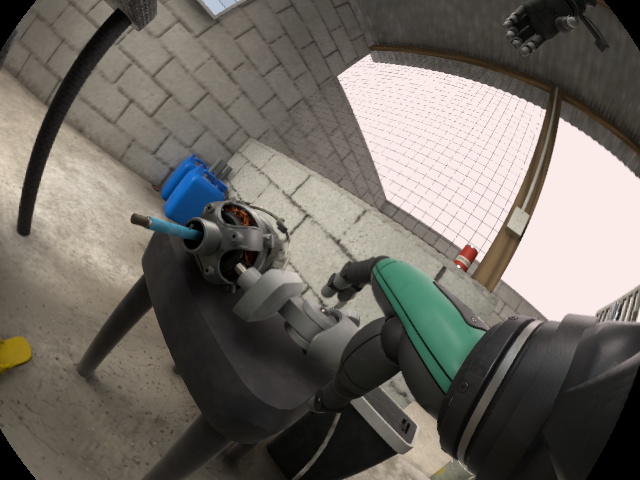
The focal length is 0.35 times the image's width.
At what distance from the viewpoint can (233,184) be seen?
1.519 meters

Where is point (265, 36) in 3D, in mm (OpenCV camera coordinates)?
(-431, -1609, 1215)

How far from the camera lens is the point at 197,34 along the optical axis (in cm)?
92.0

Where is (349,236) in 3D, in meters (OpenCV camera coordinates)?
(0.125, -0.015, 0.947)

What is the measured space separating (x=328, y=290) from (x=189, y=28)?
1877mm

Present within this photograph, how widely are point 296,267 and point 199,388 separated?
867 millimetres

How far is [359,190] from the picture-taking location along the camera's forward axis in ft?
10.295

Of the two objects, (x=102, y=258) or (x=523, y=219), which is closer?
(x=102, y=258)

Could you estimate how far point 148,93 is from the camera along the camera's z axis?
984 millimetres

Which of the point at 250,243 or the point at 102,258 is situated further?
the point at 102,258

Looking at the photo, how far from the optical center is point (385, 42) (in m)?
1.652

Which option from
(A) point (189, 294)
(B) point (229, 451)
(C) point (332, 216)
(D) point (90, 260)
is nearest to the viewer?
(A) point (189, 294)

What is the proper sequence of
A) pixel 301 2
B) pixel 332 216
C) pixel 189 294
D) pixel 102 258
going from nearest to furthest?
pixel 189 294 → pixel 102 258 → pixel 332 216 → pixel 301 2

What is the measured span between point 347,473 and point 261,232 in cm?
57.4

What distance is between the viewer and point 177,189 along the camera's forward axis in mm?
1251

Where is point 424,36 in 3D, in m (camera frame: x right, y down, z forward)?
(0.959, -1.868, 1.286)

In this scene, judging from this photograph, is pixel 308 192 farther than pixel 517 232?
Yes

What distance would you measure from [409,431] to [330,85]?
248.8cm

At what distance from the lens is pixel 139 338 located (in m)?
0.448

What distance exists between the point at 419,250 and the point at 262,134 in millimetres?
1647

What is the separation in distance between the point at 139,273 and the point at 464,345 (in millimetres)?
951

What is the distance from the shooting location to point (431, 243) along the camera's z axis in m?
3.148

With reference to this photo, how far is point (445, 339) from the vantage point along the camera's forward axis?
65mm
